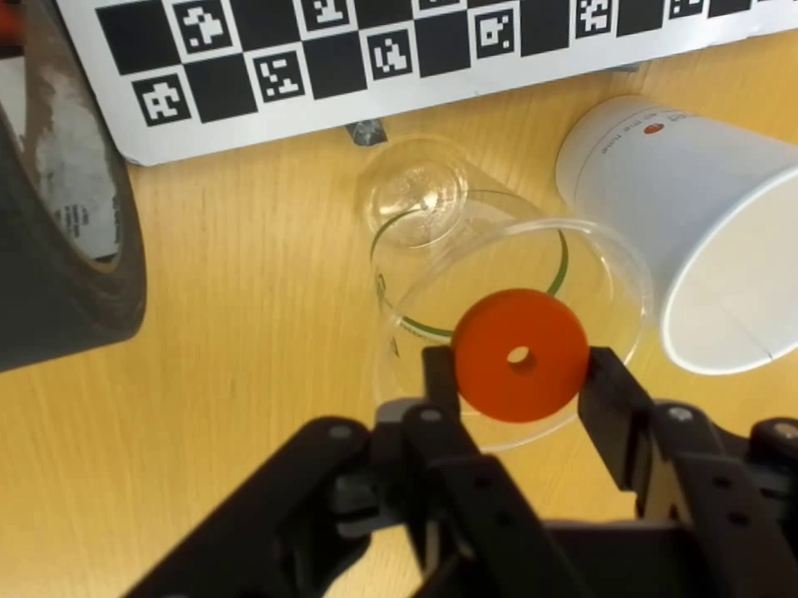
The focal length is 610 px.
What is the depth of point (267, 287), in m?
0.278
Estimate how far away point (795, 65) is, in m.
0.288
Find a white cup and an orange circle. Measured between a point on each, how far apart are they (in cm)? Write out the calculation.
White cup: at (770, 252), depth ≈ 24.5 cm
Orange circle: at (519, 389), depth ≈ 16.0 cm
Gap in the image plane ≈ 12.4 cm
Depth gap = 24.5 - 16.0 = 8.5 cm
Straight-line distance = √(gap in the image plane² + depth gap²) = √(12.4² + 8.5²) = 15.0 cm
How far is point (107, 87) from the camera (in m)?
0.196
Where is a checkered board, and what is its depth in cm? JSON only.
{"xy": [224, 73], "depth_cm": 20.3}
